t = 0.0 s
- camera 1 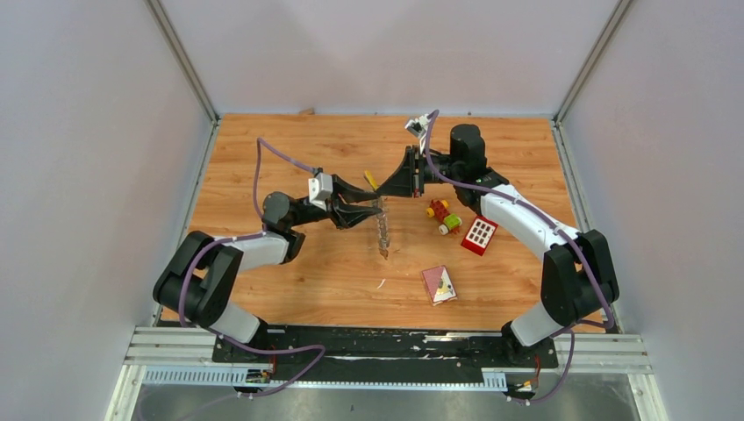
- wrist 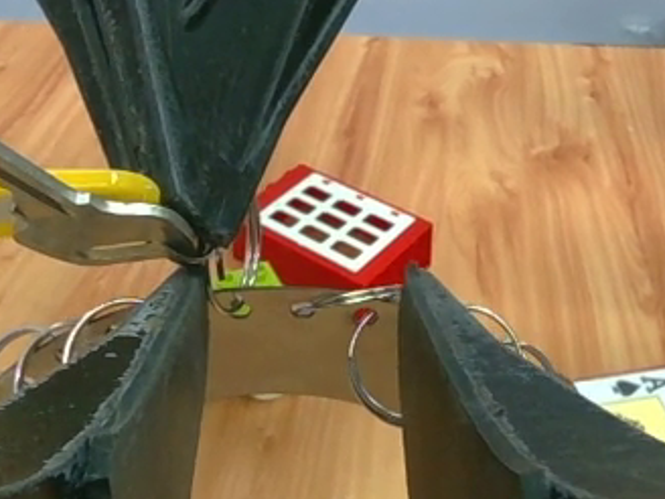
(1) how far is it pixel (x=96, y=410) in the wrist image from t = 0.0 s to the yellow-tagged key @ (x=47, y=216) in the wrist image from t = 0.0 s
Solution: 4.0 cm
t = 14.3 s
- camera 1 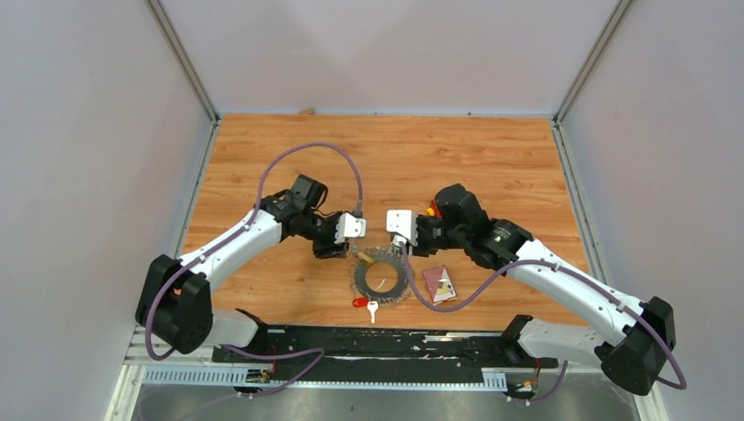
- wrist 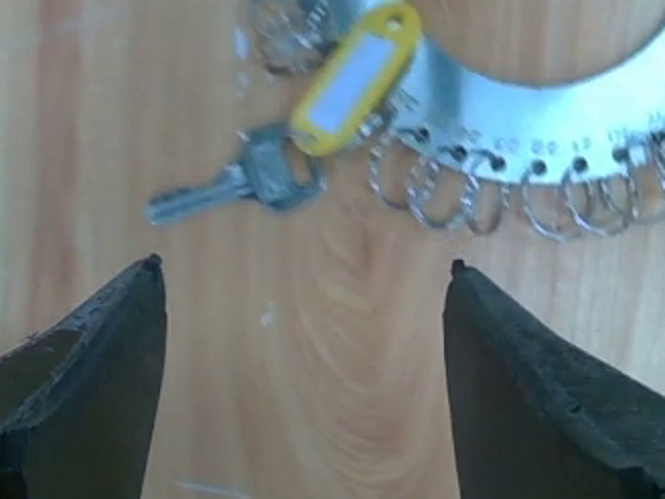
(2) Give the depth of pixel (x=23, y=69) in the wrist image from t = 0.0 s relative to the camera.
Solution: 69.3 cm
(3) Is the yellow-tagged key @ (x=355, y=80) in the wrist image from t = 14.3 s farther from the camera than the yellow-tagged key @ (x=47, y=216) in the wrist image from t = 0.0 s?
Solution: yes
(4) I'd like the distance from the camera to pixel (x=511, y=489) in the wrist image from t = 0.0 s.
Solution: 6.8 cm
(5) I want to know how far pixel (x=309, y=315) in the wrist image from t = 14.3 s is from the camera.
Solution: 25.9 cm
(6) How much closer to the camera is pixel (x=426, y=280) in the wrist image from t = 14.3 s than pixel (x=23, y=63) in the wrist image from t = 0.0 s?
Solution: 44.4 cm
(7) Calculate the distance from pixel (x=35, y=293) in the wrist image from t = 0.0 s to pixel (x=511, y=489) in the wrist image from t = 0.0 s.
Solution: 46.5 cm
